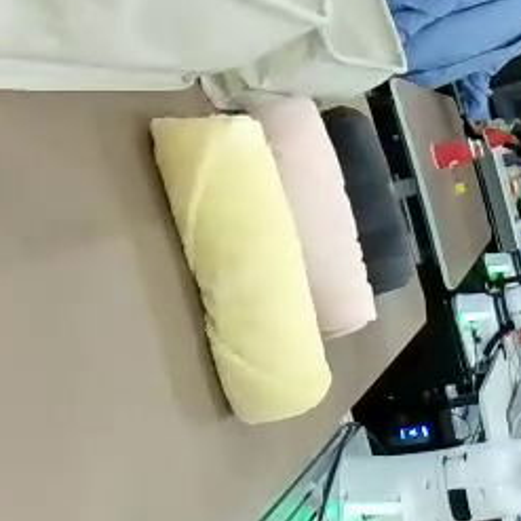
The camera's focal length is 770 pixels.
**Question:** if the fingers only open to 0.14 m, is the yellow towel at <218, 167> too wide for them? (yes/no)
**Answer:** No

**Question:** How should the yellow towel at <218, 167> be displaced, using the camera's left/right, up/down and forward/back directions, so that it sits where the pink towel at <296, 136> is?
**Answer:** 0.068 m right, 0.064 m up, 0.144 m forward

